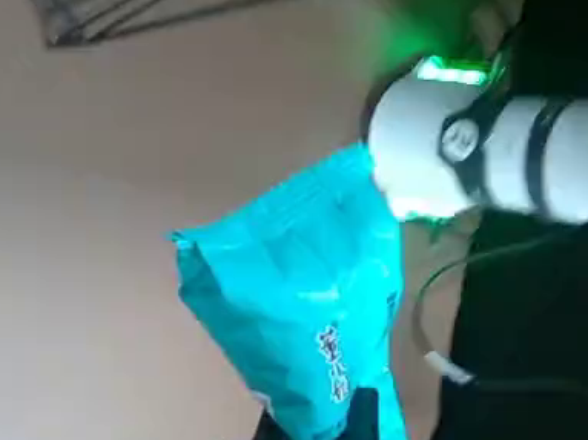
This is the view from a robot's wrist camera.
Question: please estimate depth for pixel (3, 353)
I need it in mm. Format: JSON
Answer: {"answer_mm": 449}

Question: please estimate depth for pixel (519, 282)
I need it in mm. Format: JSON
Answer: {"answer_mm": 758}

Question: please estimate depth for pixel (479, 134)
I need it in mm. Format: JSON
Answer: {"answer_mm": 538}

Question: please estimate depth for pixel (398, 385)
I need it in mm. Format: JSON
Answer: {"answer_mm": 768}

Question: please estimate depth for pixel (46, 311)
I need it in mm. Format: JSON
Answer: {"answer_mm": 462}

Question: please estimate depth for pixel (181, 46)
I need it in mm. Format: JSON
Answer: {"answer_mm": 484}

